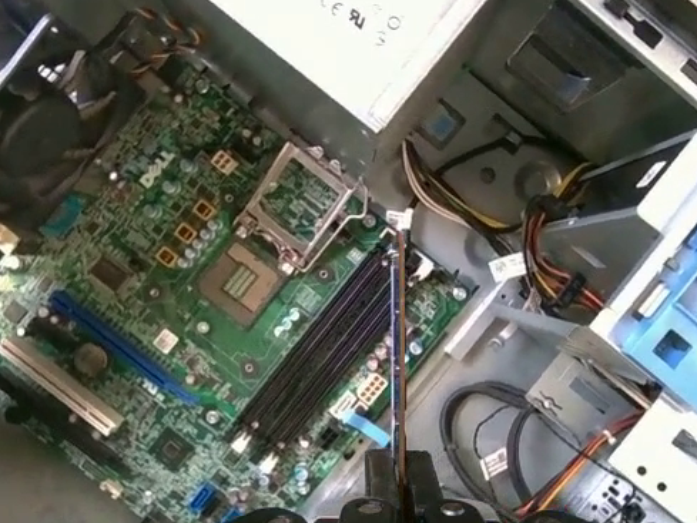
[request] Estimate depth: pixel <218, 184>. Tell me briefly.
[reply] It's about 35.2 centimetres away.
[request] How far from the camera would you say pixel <204, 496> is? Tell me briefly.
[reply] About 34.4 centimetres from the camera.
[request] How far from the camera would you say pixel <479, 166> is? Tell me briefly.
[reply] The camera is 36.0 centimetres from pixel <479, 166>.
[request] How far does the camera sit from pixel <362, 302>? Tell me briefly.
[reply] I'd estimate 34.4 centimetres.
[request] Report the depth value at pixel <549, 278>. Tell me briefly.
[reply] I'd estimate 33.0 centimetres.
